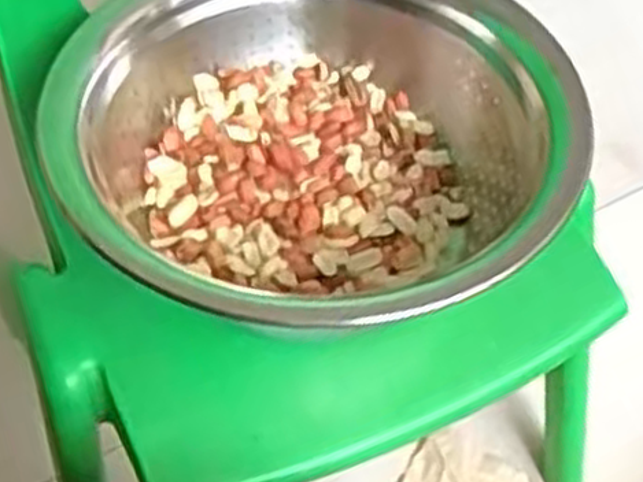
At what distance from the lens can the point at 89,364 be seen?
0.473m

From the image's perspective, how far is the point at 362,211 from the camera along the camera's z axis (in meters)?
0.522

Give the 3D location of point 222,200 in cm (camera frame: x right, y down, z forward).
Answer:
(-5.2, -2.2, 51.5)

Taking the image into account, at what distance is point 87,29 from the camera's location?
1.650 ft

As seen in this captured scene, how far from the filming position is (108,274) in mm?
499

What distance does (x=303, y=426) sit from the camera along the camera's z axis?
47.3 cm

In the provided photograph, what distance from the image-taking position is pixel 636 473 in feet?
2.569

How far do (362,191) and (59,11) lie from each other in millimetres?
193

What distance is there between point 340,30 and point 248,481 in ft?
0.855

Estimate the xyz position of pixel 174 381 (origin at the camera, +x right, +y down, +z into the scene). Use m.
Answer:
(-0.070, 0.066, 0.475)

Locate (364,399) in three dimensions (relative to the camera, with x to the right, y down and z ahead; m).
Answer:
(0.020, 0.076, 0.487)

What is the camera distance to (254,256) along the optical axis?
1.652ft

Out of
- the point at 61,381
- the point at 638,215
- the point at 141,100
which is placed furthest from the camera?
the point at 638,215

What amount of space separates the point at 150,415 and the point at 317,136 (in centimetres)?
17.8

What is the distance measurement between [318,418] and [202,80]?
0.203 m

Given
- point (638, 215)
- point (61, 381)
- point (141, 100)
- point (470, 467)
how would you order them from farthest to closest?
point (638, 215), point (470, 467), point (141, 100), point (61, 381)

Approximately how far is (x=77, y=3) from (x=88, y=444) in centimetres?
23.5

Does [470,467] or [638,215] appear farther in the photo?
[638,215]

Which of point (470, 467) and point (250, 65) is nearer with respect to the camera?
point (250, 65)

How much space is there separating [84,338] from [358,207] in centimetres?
15.6

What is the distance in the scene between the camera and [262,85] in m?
0.556

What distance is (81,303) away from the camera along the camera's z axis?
49.7 centimetres
